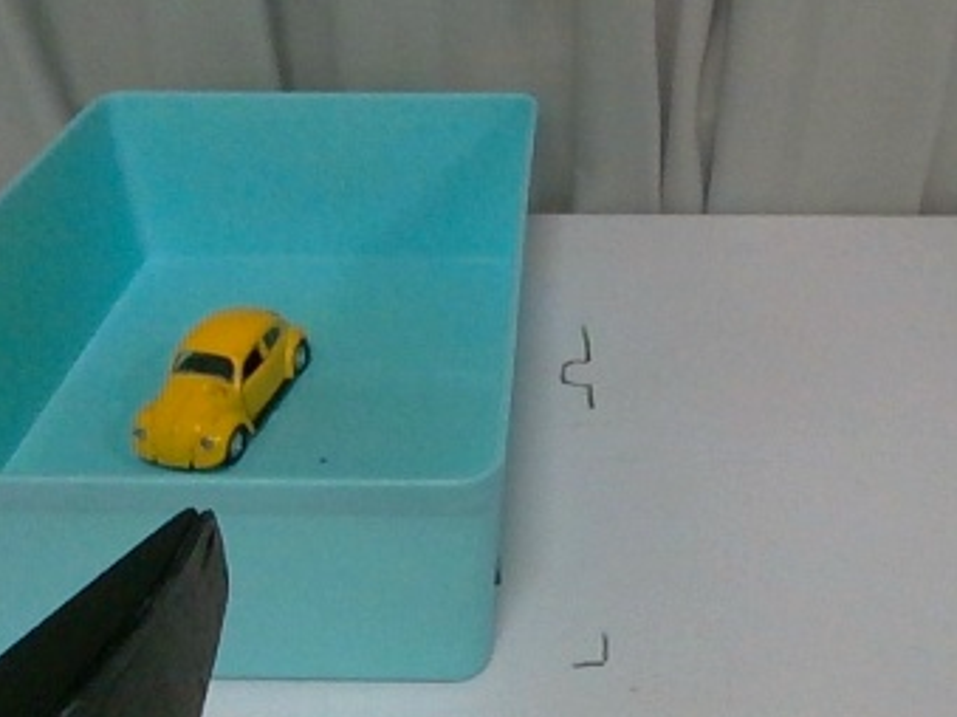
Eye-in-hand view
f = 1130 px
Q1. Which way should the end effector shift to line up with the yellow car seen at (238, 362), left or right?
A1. Left

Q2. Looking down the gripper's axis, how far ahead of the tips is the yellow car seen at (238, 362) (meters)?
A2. Approximately 0.322 meters

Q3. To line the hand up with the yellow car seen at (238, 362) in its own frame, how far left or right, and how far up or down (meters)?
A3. 0.146 meters to the left / 0.201 meters down

